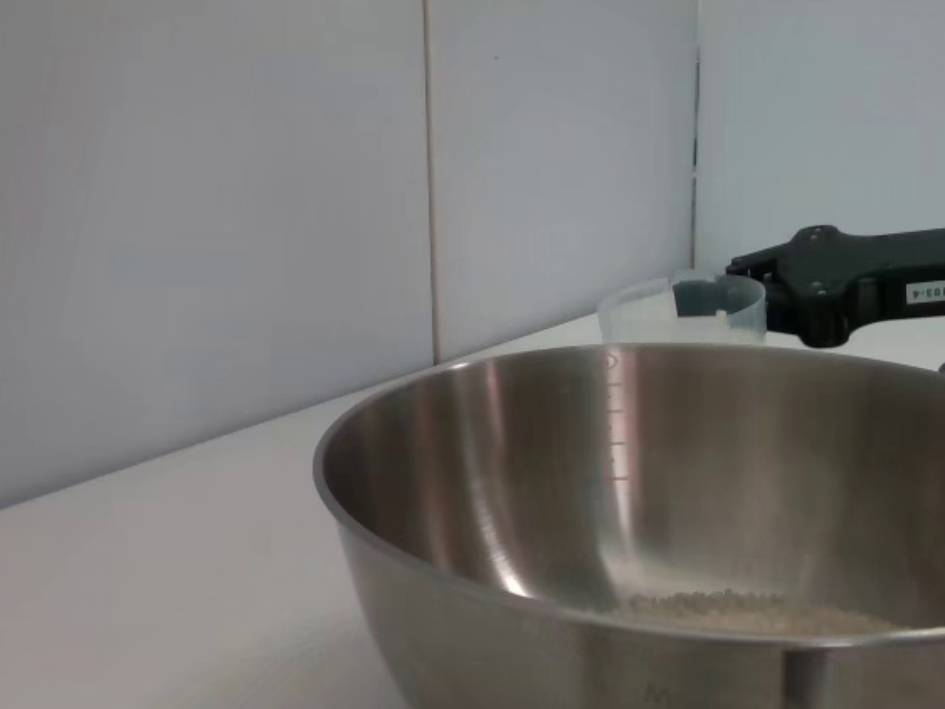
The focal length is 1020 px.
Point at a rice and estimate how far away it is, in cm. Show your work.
Pixel: (725, 610)
Edges: (630, 601), (900, 629)
Apparent size = sqrt((900 - 630)^2 + (629 - 601)^2) = 271 px
Physical size: about 8.6 cm
Distance from the camera = focal length * physical size / apparent size = 1020 * 8.6 / 271 = 32.4 cm
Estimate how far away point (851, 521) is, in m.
0.341
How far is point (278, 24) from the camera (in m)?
0.572
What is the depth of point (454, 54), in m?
0.685
